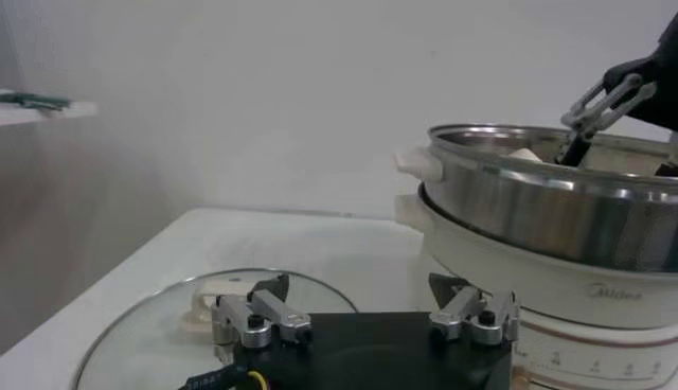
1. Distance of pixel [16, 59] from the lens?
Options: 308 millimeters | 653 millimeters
653 millimeters
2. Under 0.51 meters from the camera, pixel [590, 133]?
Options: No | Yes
Yes
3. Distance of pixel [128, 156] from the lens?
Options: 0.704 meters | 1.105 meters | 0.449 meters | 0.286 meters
0.704 meters
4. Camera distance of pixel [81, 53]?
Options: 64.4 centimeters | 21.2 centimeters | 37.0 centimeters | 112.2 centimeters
64.4 centimeters
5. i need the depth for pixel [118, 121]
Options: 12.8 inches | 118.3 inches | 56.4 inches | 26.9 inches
26.9 inches
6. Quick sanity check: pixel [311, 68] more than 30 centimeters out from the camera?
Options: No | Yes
Yes
